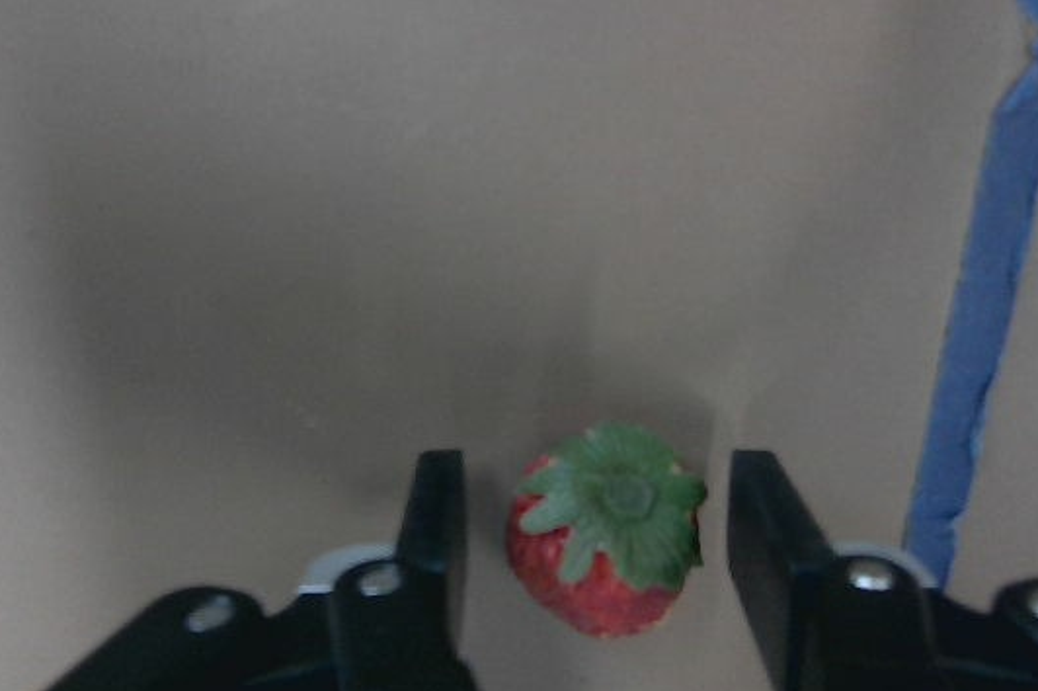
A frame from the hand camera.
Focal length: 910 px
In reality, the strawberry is 2.9 centimeters wide.
